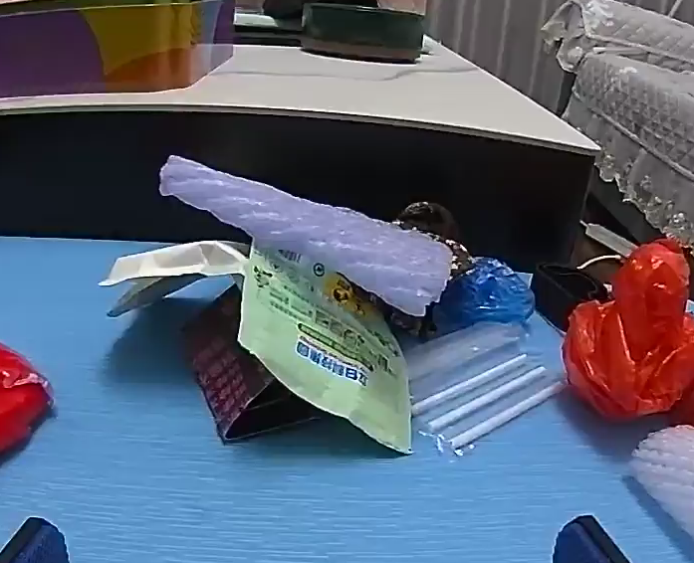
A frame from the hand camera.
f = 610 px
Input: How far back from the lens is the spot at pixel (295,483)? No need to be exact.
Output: 24 cm.
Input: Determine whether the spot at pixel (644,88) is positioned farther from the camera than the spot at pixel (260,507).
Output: Yes.
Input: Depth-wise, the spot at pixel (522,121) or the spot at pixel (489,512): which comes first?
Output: The spot at pixel (489,512).
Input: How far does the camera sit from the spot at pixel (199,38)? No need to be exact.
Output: 45 cm.
